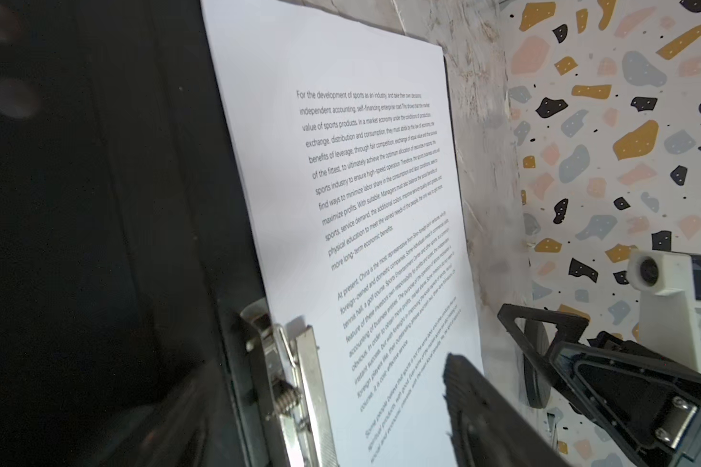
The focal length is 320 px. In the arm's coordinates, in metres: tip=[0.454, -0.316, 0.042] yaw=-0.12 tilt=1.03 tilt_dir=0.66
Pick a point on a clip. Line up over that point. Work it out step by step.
Clip: at (295, 380)
Going straight down, the gripper lands at: (270, 363)
Gap right in the picture: about 0.016 m
Gap up in the picture: about -0.010 m
Picture right, in the arm's axes = (cos(yaw), sin(yaw)) = (cos(-0.12), sin(-0.12)) = (0.993, -0.120)
Picture up, in the arm's axes = (-sin(yaw), cos(yaw)) = (0.120, 0.993)
Move = gap right * picture right + gap up * picture up = 0.016 * (0.993, -0.120) + (-0.010) * (0.120, 0.993) = (0.015, -0.012) m
Goal = tip + move = (0.454, -0.316) + (0.015, -0.012) = (0.469, -0.328) m
Length of the move = sqrt(0.015^2 + (-0.012)^2) = 0.019 m
Lined up before moving (within 0.02 m)? 0.019 < 0.02, so yes
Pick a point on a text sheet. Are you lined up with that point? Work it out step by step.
Text sheet: at (350, 191)
Going straight down, the gripper lands at: (270, 363)
Gap right in the picture: about 0.051 m
Gap up in the picture: about 0.064 m
Picture right, in the arm's axes = (cos(yaw), sin(yaw)) = (cos(-0.12), sin(-0.12)) = (0.993, -0.120)
Picture up, in the arm's axes = (-sin(yaw), cos(yaw)) = (0.120, 0.993)
Move = gap right * picture right + gap up * picture up = 0.051 * (0.993, -0.120) + 0.064 * (0.120, 0.993) = (0.058, 0.057) m
Goal = tip + move = (0.454, -0.316) + (0.058, 0.057) = (0.512, -0.259) m
Length of the move = sqrt(0.058^2 + 0.057^2) = 0.081 m
Lined up (within 0.02 m)? 0.081 >= 0.02, so no
